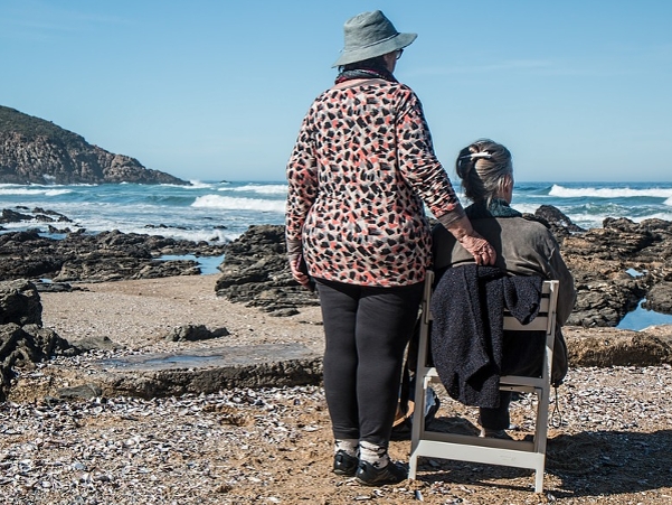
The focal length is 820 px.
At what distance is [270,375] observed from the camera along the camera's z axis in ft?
17.4

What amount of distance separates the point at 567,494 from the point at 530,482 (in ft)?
0.56

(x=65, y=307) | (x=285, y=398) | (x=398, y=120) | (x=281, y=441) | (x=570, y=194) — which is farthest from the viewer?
(x=570, y=194)

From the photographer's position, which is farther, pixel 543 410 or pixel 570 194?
pixel 570 194

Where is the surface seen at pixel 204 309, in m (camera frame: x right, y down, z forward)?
(-1.86, 0.80, 11.56)

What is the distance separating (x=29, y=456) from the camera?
3.90 meters

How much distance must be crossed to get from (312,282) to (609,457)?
181 centimetres

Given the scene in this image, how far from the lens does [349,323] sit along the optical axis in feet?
11.7

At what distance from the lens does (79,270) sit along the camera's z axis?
16.8 metres

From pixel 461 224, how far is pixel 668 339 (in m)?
4.12

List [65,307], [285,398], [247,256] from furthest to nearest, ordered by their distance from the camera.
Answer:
[247,256], [65,307], [285,398]

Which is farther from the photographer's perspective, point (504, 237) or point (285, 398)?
point (285, 398)

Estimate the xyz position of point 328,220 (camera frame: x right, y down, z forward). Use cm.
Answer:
(-3, -13, 342)

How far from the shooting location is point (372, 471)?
357 centimetres

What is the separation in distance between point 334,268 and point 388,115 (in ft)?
2.17

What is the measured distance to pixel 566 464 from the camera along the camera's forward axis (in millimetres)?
4033

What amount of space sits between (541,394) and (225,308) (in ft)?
28.0

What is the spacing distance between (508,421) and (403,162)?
4.73 feet

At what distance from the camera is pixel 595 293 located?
1097 cm

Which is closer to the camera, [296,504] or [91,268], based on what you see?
[296,504]

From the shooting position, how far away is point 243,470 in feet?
12.4

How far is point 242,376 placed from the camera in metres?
5.23

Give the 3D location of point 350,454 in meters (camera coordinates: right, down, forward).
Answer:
(0.06, 0.90, 3.68)
